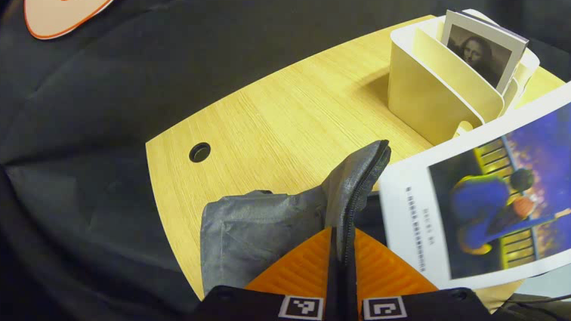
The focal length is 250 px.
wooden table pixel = (279, 121)
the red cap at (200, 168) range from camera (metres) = Red cap not visible.
